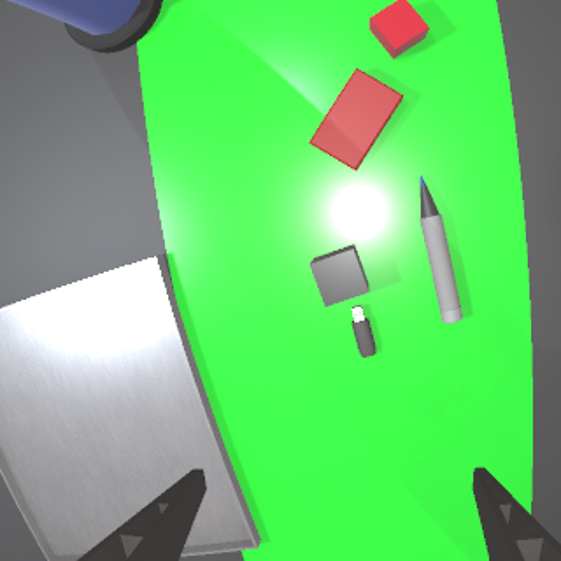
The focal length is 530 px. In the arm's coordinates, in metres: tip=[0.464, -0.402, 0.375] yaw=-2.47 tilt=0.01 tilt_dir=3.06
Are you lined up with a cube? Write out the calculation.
Cube: at (339, 276)
Going straight down, the gripper lands at: (357, 278)
Gap right in the image ≈ -0.014 m
Gap up in the image ≈ 0.002 m
Image right, in the arm's axes = (cos(yaw), sin(yaw)) = (cos(-2.47), sin(-2.47)) = (-0.783, -0.622)
Image up, in the arm's axes = (-sin(yaw), cos(yaw)) = (0.622, -0.783)
Move = gap right × image right + gap up × image up = -0.014 × (-0.783, -0.622) + 0.002 × (0.622, -0.783) = (0.012, 0.007) m
New position = tip + move = (0.464, -0.402) + (0.012, 0.007) = (0.476, -0.395) m
Distance to move = √(0.012² + 0.007²) = 0.014 m
Lined up (within 0.02 m)? 0.014 < 0.02, so yes
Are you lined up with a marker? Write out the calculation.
Marker: at (439, 258)
Going straight down, the gripper lands at: (357, 278)
Gap right in the image ≈ 0.064 m
Gap up in the image ≈ 0.012 m
Image right, in the arm's axes = (cos(yaw), sin(yaw)) = (cos(-2.47), sin(-2.47)) = (-0.783, -0.622)
Image up, in the arm's axes = (-sin(yaw), cos(yaw)) = (0.622, -0.783)
Move = gap right × image right + gap up × image up = 0.064 × (-0.783, -0.622) + 0.012 × (0.622, -0.783) = (-0.043, -0.049) m
New position = tip + move = (0.464, -0.402) + (-0.043, -0.049) = (0.421, -0.451) m
Distance to move = √((-0.043)² + (-0.049)²) = 0.065 m
Lined up (within 0.02 m)? 0.065 ≥ 0.02, so no
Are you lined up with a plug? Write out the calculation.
Plug: at (363, 333)
Going straight down, the gripper lands at: (357, 278)
Gap right in the image ≈ 0.004 m
Gap up in the image ≈ -0.050 m
Image right, in the arm's axes = (cos(yaw), sin(yaw)) = (cos(-2.47), sin(-2.47)) = (-0.783, -0.622)
Image up, in the arm's axes = (-sin(yaw), cos(yaw)) = (0.622, -0.783)
Move = gap right × image right + gap up × image up = 0.004 × (-0.783, -0.622) + (-0.050) × (0.622, -0.783) = (-0.034, 0.037) m
New position = tip + move = (0.464, -0.402) + (-0.034, 0.037) = (0.430, -0.365) m
Distance to move = √((-0.034)² + 0.037²) = 0.050 m
Lined up (within 0.02 m)? 0.050 ≥ 0.02, so no
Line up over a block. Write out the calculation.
Block: at (356, 120)
Going straight down, the gripper lands at: (357, 278)
Gap right in the image ≈ 0.003 m
Gap up in the image ≈ 0.119 m
Image right, in the arm's axes = (cos(yaw), sin(yaw)) = (cos(-2.47), sin(-2.47)) = (-0.783, -0.622)
Image up, in the arm's axes = (-sin(yaw), cos(yaw)) = (0.622, -0.783)
Move = gap right × image right + gap up × image up = 0.003 × (-0.783, -0.622) + 0.119 × (0.622, -0.783) = (0.072, -0.095) m
New position = tip + move = (0.464, -0.402) + (0.072, -0.095) = (0.536, -0.497) m
Distance to move = √(0.072² + (-0.095)²) = 0.119 m
Lined up to begin with (within 0.02 m)? 0.119 ≥ 0.02, so no
